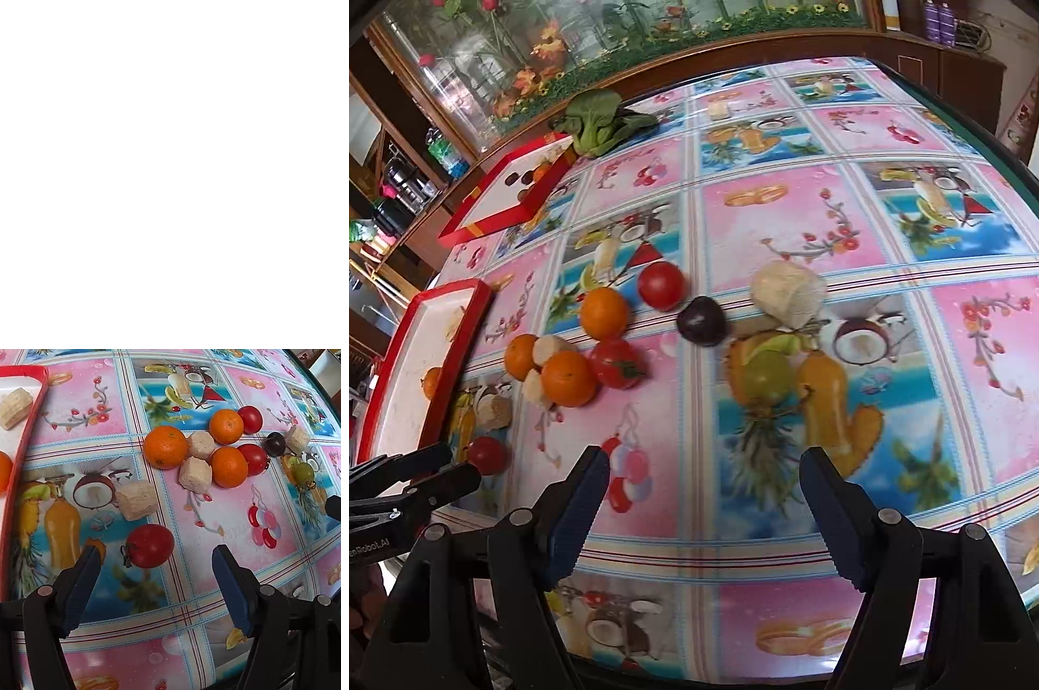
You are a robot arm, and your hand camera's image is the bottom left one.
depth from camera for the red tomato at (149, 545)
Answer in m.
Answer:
About 0.129 m
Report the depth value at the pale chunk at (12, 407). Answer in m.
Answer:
About 0.145 m
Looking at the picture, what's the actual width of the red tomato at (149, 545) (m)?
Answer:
About 0.033 m
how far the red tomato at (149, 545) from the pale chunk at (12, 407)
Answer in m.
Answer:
About 0.167 m
